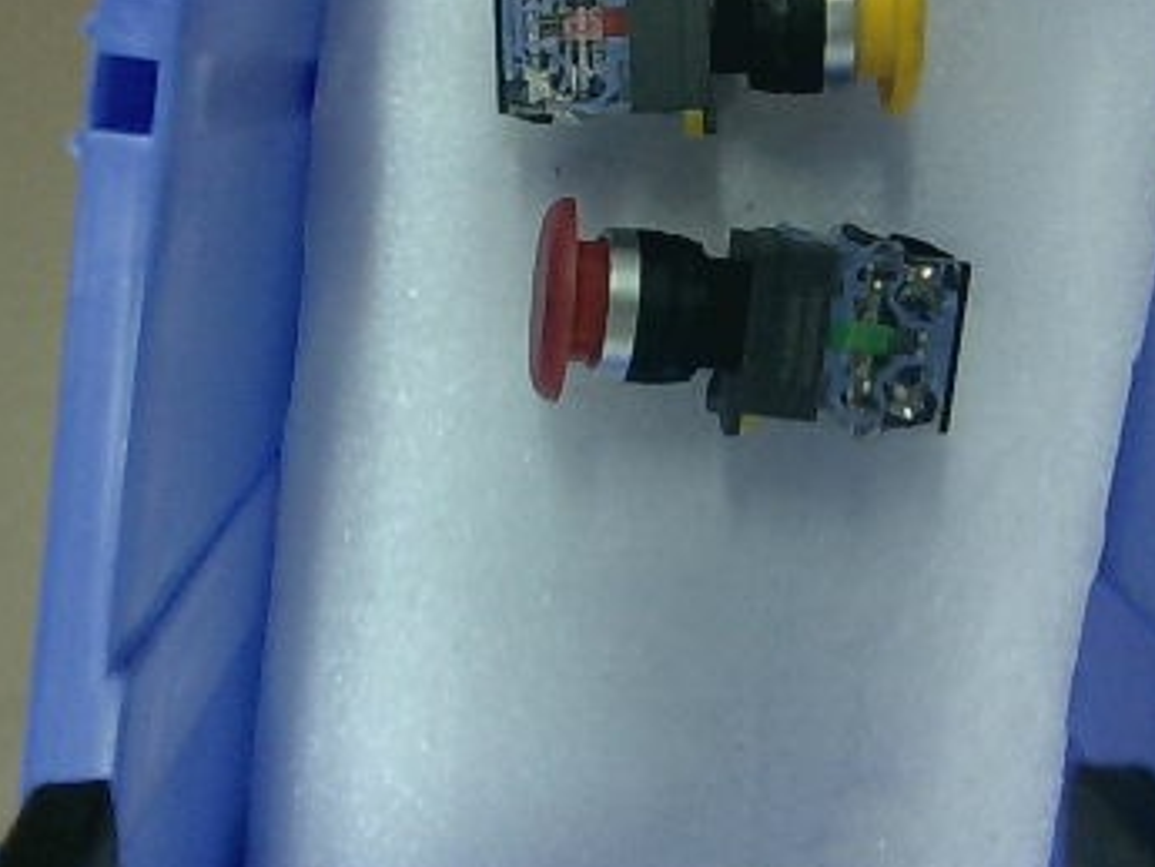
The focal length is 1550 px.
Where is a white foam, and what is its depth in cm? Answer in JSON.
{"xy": [661, 741], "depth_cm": 32.6}
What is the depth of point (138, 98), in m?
0.213
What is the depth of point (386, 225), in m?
0.319
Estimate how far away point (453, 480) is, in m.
0.322
